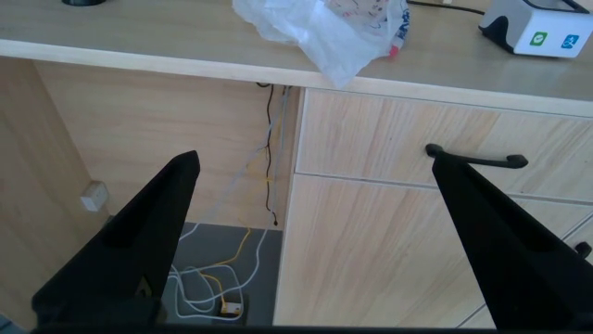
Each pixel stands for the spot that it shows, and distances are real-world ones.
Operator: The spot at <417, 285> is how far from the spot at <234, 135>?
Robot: Estimated: 67.9 cm.
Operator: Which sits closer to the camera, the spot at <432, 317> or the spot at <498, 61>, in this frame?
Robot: The closer one is the spot at <498, 61>.
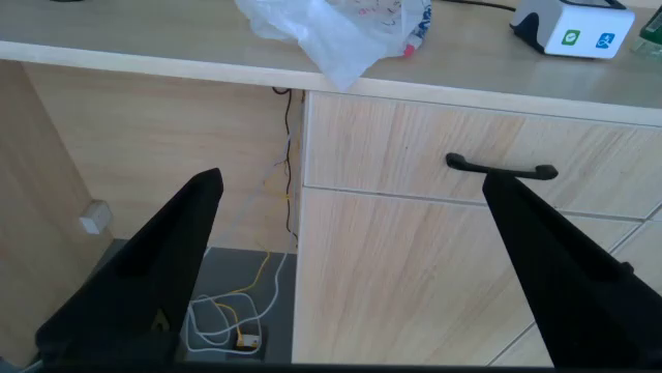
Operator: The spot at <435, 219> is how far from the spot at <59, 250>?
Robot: Estimated: 117.9 cm.
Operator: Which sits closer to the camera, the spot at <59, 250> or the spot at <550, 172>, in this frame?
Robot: The closer one is the spot at <550, 172>.
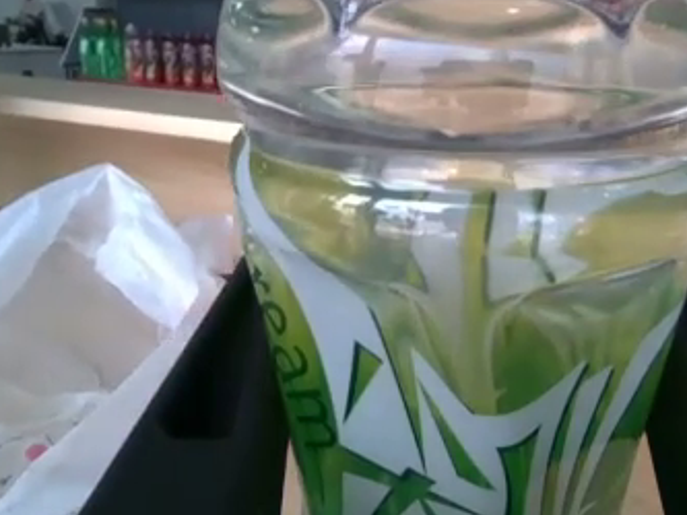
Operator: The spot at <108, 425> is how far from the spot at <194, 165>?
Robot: Estimated: 45.5 cm.
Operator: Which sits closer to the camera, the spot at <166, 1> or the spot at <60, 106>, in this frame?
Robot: The closer one is the spot at <60, 106>.
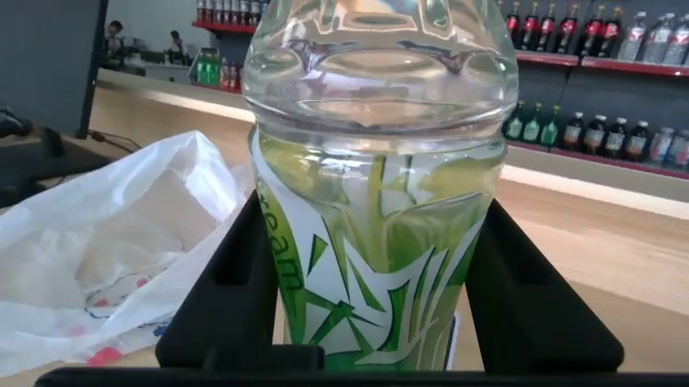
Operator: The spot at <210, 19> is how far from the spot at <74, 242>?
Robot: Estimated: 223.7 cm.
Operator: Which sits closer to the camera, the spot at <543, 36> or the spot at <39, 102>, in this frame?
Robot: The closer one is the spot at <39, 102>.
